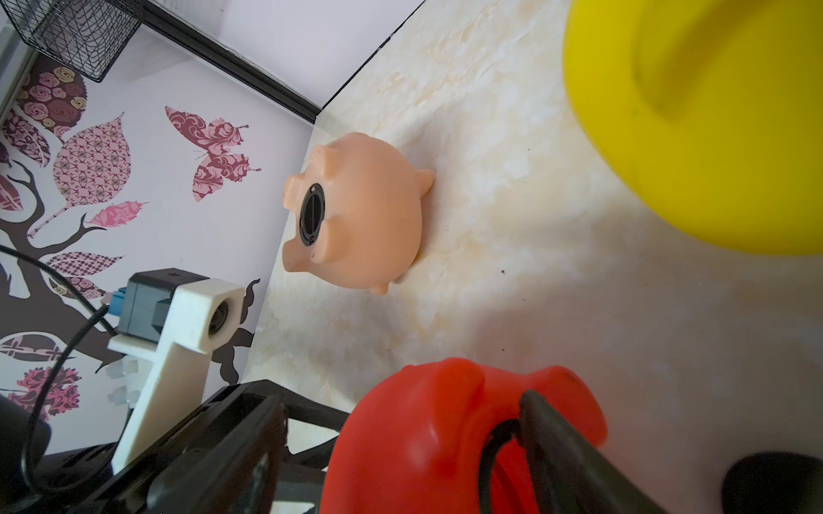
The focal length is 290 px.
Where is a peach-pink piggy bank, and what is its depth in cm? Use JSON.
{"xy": [352, 200], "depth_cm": 19.3}
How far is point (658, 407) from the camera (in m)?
0.115
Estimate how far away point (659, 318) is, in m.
0.122
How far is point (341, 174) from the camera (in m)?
0.196
